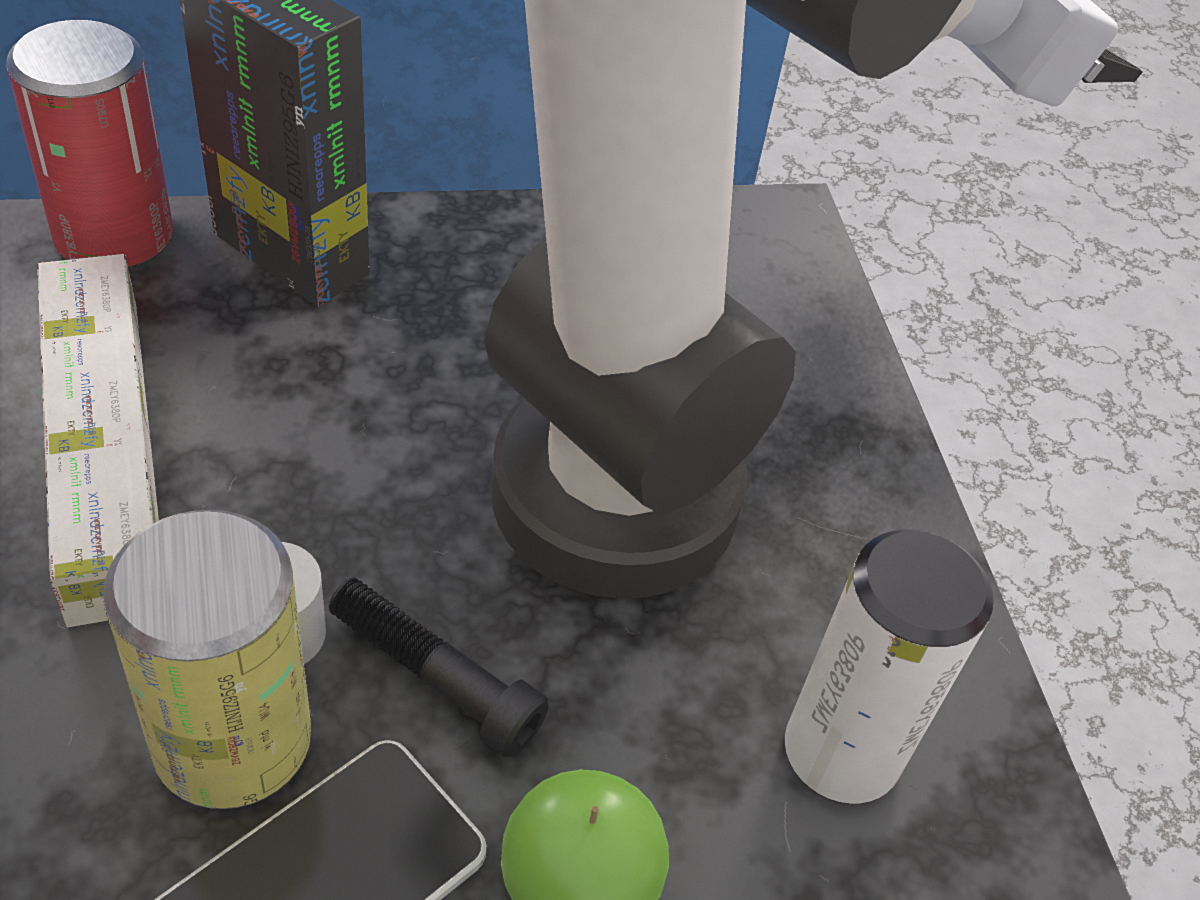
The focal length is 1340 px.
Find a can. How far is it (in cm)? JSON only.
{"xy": [92, 140], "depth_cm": 68.4}
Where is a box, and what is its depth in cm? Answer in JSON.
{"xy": [283, 136], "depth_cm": 67.7}
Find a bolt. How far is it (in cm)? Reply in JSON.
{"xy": [444, 668], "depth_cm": 58.0}
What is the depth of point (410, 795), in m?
0.557
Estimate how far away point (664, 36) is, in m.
0.415
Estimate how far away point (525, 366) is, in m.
0.590
